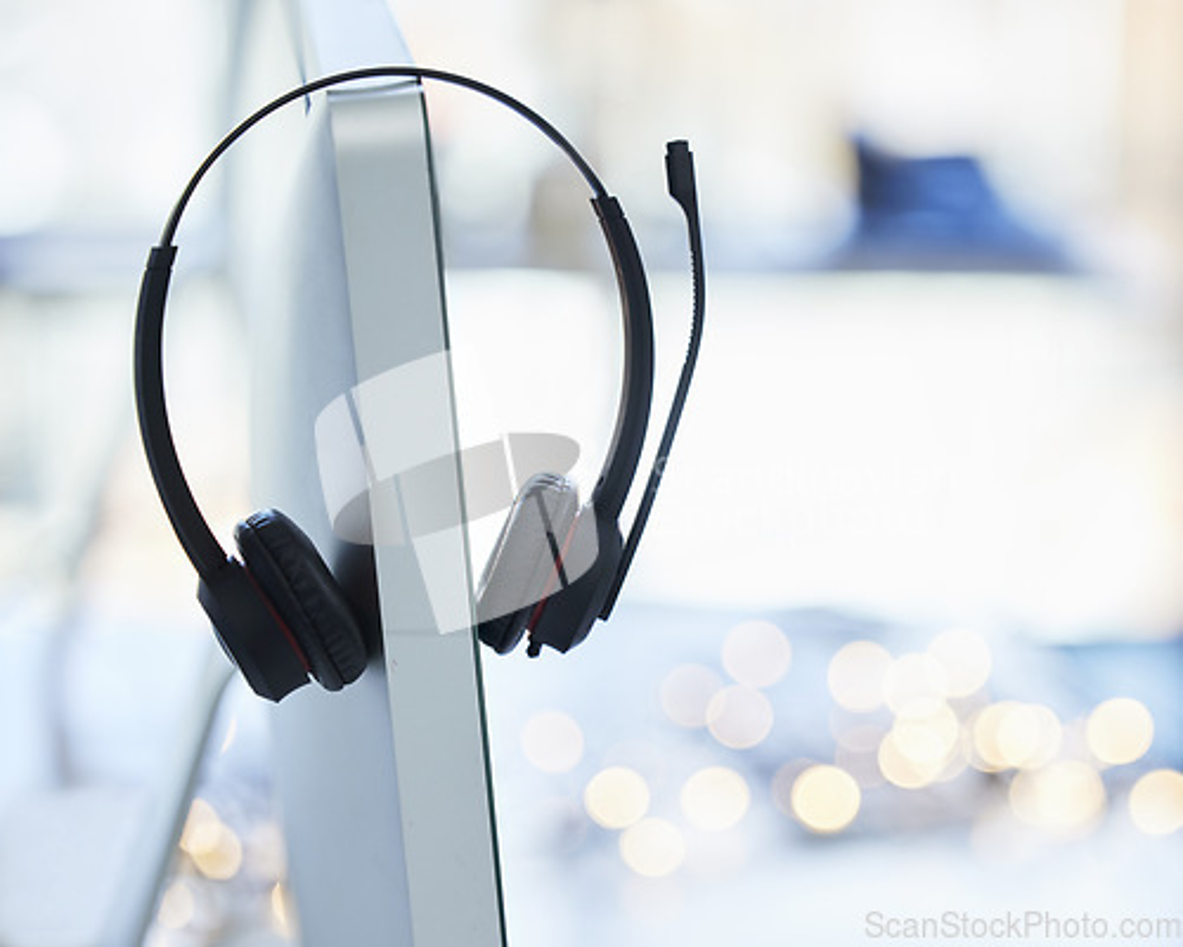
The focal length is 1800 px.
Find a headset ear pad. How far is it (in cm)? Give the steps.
Location: (526, 559)
Edges: (490, 647), (559, 477)
Size in the image = √((559 − 490)² + (647 − 477)²) = 183 px
Actual size ≈ 5.7 cm
Distance = focal length × actual size ÷ size in the image = 1800 × 5.7 ÷ 183 = 56.1 cm
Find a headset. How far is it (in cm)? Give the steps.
Location: (542, 517)
Edges: (207, 607), (703, 299)
Size in the image = √((703 − 207)² + (607 − 299)²) = 584 px
Actual size ≈ 18.2 cm
Distance = focal length × actual size ÷ size in the image = 1800 × 18.2 ÷ 584 = 56.1 cm
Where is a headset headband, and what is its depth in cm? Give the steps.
Location: (159, 294)
Edges: (136, 365), (647, 285)
Size in the image = √((647 − 136)² + (365 − 285)²) = 517 px
Actual size ≈ 16.2 cm
Distance = focal length × actual size ÷ size in the image = 1800 × 16.2 ÷ 517 = 56.4 cm
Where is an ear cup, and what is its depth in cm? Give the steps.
Location: (304, 595)
Edges: (254, 514), (353, 680)
Size in the image = √((353 − 254)² + (680 − 514)²) = 193 px
Actual size ≈ 5.8 cm
Distance = focal length × actual size ÷ size in the image = 1800 × 5.8 ÷ 193 = 54.1 cm
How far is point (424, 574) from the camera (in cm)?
46.2
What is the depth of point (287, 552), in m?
0.554
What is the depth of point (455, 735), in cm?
46.5
